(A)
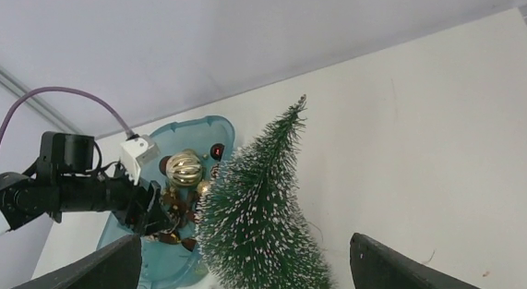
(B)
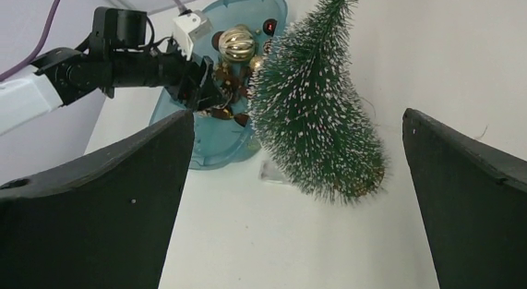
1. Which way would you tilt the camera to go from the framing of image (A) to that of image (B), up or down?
down
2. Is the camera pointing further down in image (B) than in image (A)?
yes
